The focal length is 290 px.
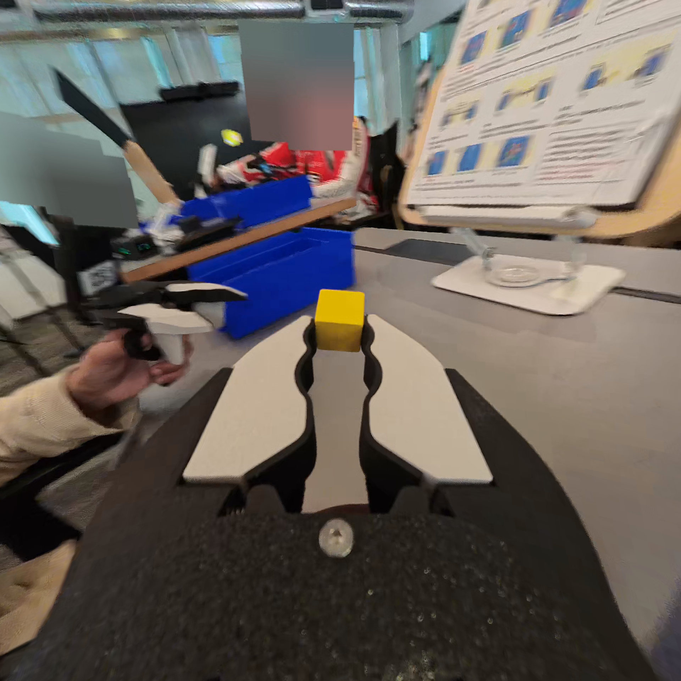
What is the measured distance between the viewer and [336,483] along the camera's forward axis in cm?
24.2

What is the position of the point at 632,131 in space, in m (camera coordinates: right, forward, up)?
(0.268, 0.262, 0.192)

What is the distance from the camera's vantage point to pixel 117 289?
32.1cm

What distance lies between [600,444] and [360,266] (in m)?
0.548

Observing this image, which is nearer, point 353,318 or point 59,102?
point 353,318

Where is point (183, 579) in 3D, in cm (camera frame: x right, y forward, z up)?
(-2.4, 4.4, -3.7)

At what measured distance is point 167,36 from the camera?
3.689 meters

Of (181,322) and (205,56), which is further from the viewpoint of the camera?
(205,56)

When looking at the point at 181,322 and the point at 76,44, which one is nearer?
the point at 181,322

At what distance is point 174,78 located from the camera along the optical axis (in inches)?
153.72

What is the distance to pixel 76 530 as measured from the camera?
1.524ft

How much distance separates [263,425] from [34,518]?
568 mm

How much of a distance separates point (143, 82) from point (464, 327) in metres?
5.582

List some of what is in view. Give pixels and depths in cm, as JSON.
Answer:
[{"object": "yellow cube", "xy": [339, 313], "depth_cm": 12.1}, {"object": "grey table", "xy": [516, 387], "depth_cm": 28.7}]

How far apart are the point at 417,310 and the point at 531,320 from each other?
153 mm

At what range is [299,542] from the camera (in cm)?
4.9

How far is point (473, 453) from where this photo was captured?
0.223 ft

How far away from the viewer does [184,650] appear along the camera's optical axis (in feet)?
0.125
